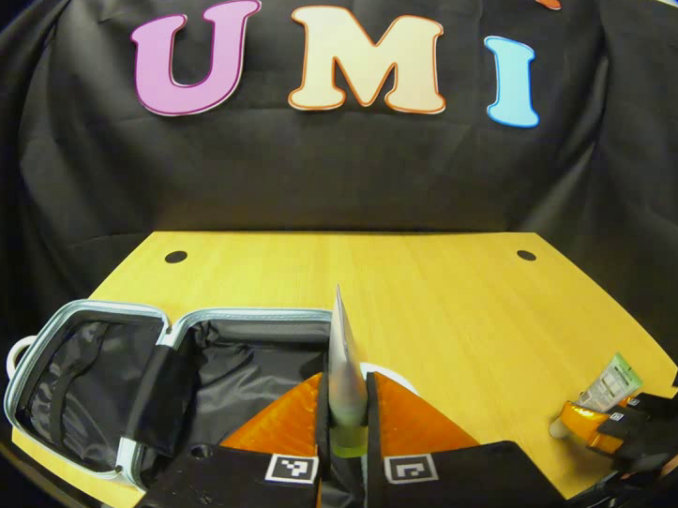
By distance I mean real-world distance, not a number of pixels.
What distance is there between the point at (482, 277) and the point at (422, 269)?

Approximately 5.1 inches

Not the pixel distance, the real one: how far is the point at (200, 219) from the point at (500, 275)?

Approximately 28.3 inches

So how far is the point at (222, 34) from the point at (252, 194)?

Approximately 16.8 inches

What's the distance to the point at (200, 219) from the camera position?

Approximately 27.3 inches

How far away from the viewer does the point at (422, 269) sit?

Approximately 23.4 inches

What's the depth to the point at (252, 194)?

Approximately 26.1 inches

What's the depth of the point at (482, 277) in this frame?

Approximately 22.2 inches

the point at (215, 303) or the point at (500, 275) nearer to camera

The point at (215, 303)

